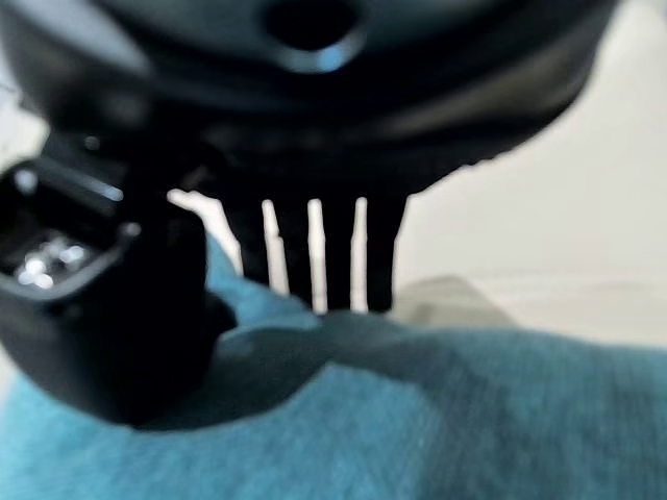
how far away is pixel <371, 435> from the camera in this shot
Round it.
0.07 metres.
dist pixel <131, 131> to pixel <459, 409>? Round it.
0.09 metres.
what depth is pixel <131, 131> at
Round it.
0.05 metres.
